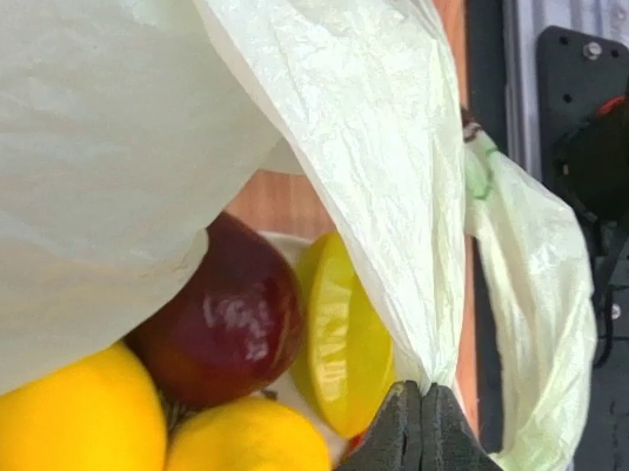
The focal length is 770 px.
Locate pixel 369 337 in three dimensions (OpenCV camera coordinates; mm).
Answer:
(25, 45, 334)

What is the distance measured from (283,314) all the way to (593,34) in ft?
1.052

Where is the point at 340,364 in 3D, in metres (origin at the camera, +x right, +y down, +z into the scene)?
(0.012, 0.056, 0.331)

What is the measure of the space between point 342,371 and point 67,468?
0.375ft

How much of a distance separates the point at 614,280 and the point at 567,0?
194 millimetres

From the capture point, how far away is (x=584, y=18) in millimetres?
505

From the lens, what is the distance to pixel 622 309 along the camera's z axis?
43.8 cm

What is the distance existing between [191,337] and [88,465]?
0.060 meters

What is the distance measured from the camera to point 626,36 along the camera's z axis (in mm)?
510

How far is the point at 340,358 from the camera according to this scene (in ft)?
1.085

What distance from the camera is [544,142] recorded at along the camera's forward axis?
45.9 cm

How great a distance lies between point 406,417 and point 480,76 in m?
0.386

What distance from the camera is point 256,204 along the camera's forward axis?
0.394 metres

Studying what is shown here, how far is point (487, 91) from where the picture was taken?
475 millimetres

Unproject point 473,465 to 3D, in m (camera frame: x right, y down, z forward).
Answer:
(0.022, 0.031, 0.100)

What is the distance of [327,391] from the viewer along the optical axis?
33.0 centimetres

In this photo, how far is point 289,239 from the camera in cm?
38.7

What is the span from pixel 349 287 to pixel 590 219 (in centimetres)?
18.2
